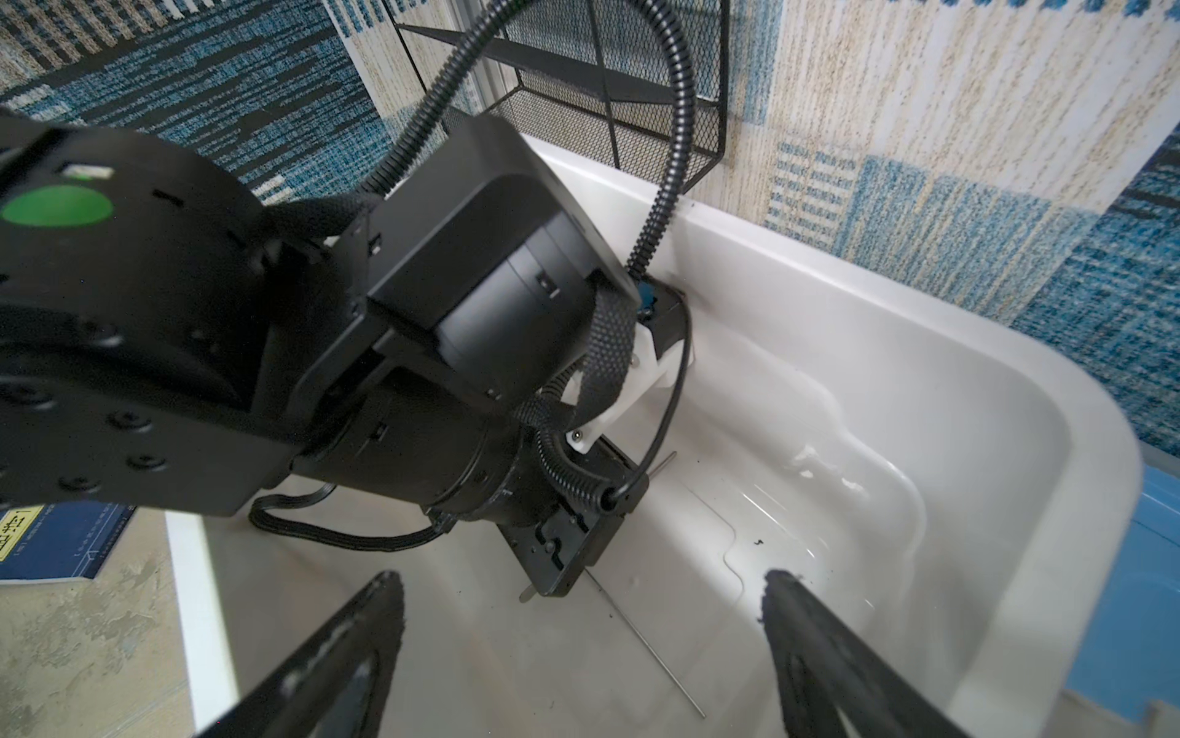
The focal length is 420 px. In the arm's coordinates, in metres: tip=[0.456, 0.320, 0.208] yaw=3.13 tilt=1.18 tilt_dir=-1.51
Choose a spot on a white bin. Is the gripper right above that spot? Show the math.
White bin: at (903, 457)
Where the gripper would land: (637, 682)
Error right in the image ≈ 0.119 m
Error up in the image ≈ 0.056 m
Image right, in the arm's axes = (cos(yaw), sin(yaw)) = (cos(3.13), sin(3.13)) = (-1.000, 0.012)
Image up, in the arm's axes = (-sin(yaw), cos(yaw)) = (-0.012, -1.000)
Move = error right × image right + error up × image up = 0.119 × (-1.000, 0.012) + 0.056 × (-0.012, -1.000) = (-0.120, -0.055) m
Goal = tip + move = (0.456, 0.320) + (-0.120, -0.055) = (0.336, 0.265) m
Distance to move = √((-0.120)² + (-0.055)²) = 0.132 m
Lined up (within 0.02 m)? 0.132 ≥ 0.02, so no
